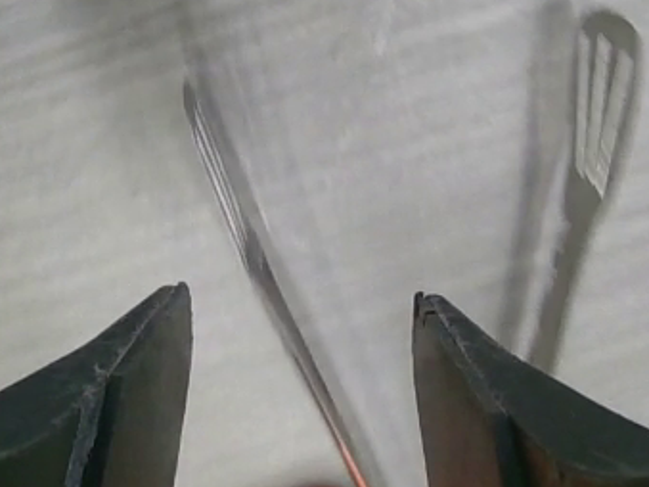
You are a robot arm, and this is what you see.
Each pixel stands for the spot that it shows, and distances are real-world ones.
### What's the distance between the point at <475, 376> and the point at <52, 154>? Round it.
The distance from the point at <475, 376> to the point at <52, 154> is 7in.

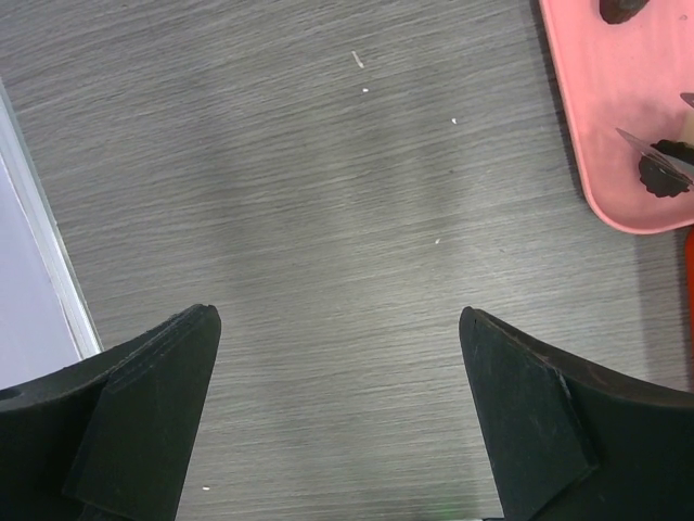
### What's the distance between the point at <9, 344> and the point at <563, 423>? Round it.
The distance from the point at <9, 344> to the point at <563, 423> is 16in.

